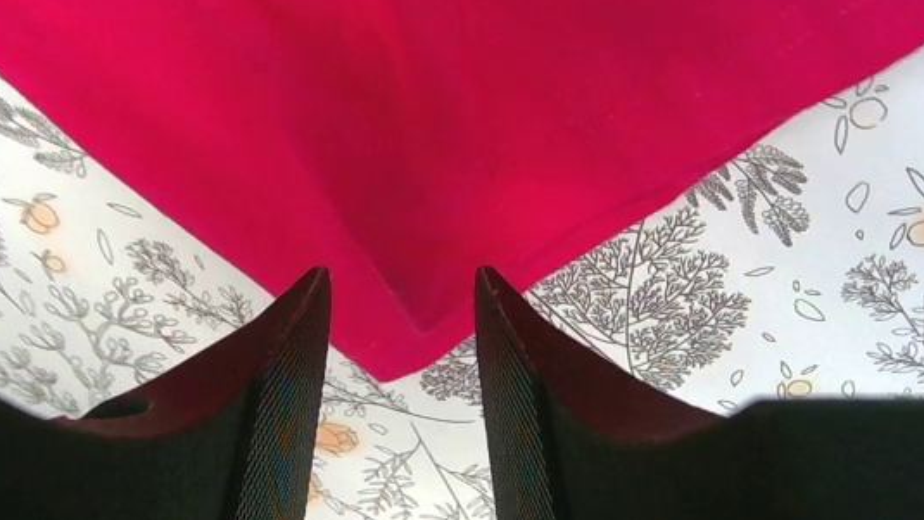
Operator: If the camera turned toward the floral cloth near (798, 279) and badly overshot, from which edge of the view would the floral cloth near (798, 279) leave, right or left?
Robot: left
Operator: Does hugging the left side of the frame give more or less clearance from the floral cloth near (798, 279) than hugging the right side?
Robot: more
